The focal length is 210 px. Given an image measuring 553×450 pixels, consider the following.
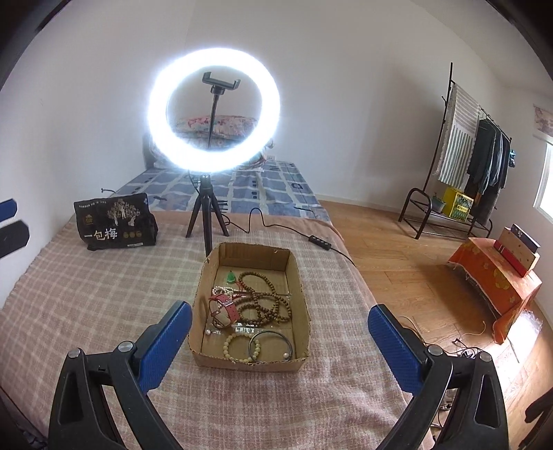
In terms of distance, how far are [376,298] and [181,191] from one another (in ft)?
3.417

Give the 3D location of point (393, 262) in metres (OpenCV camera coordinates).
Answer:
(0.748, 0.142, 1.229)

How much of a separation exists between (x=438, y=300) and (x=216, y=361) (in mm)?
1265

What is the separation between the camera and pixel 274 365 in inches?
10.00

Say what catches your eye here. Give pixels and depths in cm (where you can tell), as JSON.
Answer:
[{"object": "black snack bag", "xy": [116, 225], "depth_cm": 43.7}, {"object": "green pendant", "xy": [231, 277], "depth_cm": 44.1}, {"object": "dark bangle", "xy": [273, 346]}, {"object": "red strap", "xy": [226, 306], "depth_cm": 32.0}, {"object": "small tripod", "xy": [207, 221], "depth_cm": 48.0}, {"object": "shallow cardboard box", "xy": [294, 278], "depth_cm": 42.1}]

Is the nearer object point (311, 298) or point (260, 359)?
point (260, 359)

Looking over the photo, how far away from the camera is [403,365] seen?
64 mm

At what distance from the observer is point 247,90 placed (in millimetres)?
1330

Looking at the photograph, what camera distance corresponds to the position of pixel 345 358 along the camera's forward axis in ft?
1.061

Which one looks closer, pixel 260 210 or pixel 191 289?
pixel 191 289

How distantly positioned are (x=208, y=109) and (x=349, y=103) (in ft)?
3.796

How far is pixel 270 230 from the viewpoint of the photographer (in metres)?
0.660

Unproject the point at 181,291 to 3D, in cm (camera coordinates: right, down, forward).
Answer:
(-19.9, 10.6, 39.8)

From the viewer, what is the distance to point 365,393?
0.860 feet

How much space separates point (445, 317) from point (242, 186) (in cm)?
130.7

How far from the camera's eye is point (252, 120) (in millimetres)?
1102

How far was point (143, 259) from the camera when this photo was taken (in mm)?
452

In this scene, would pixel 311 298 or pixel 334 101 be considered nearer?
pixel 311 298
